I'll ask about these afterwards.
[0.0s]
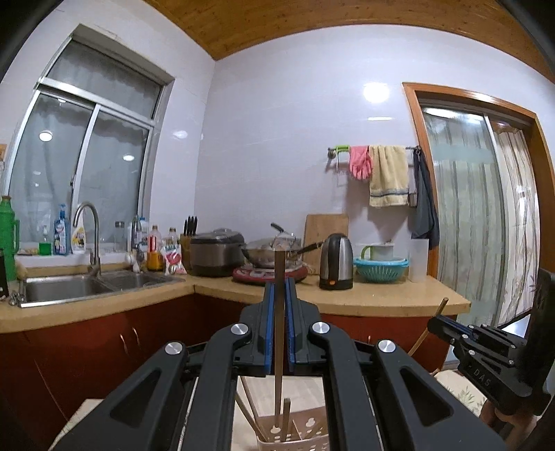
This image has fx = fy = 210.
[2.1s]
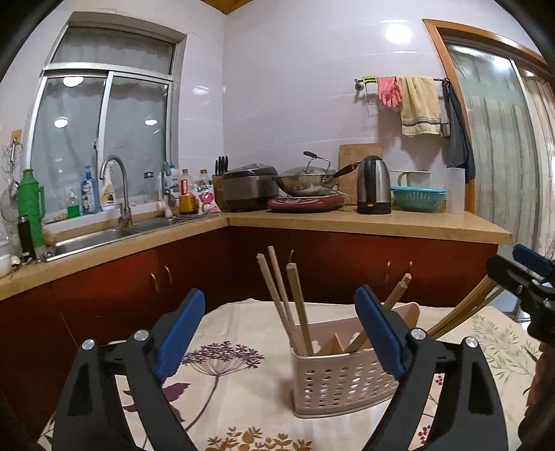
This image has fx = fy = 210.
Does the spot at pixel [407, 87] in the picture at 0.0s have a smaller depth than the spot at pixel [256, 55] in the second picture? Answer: Yes
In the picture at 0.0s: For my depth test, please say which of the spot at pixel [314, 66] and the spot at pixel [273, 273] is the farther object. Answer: The spot at pixel [314, 66]
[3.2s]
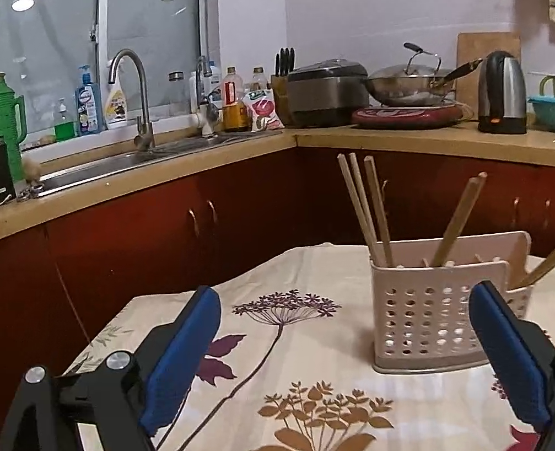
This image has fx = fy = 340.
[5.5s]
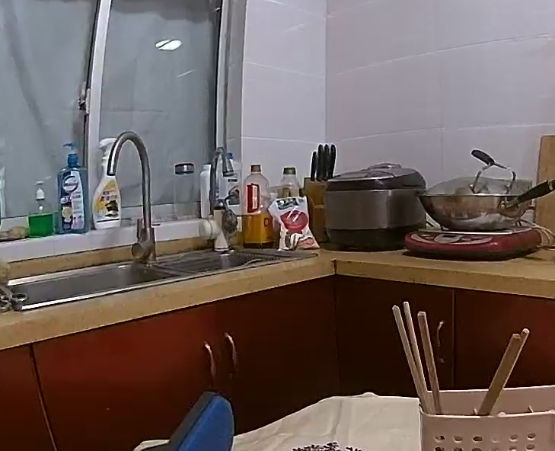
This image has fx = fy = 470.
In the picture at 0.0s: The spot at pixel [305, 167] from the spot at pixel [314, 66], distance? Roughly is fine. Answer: 0.9 metres
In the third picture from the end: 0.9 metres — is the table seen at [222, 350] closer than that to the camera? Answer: Yes
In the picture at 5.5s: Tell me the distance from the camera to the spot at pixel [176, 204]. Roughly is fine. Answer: 1.7 metres
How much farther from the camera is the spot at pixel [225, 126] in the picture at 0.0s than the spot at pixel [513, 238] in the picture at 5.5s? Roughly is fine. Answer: 0.5 metres
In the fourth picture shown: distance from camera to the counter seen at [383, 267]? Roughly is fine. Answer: 1.1 metres
